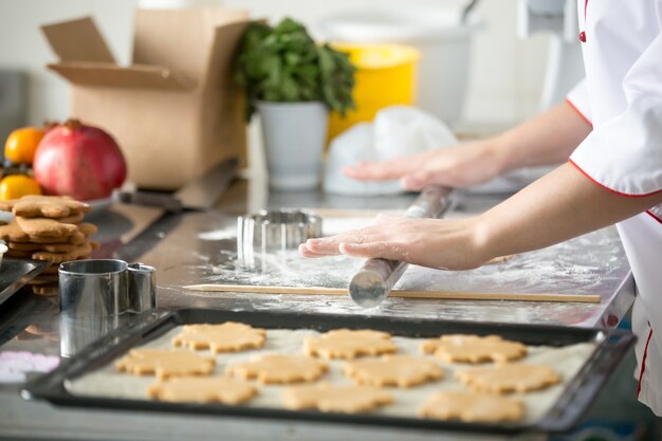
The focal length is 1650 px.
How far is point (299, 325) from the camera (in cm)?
143.3
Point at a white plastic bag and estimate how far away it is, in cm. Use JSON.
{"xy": [382, 147], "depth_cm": 210.4}
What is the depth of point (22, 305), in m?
1.540
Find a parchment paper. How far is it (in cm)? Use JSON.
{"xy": [294, 345], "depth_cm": 140.0}
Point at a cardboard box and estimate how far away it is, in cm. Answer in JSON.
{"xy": [161, 91], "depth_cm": 210.0}
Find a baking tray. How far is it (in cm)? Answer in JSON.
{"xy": [326, 322], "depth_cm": 142.9}
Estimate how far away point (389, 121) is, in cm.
211.5
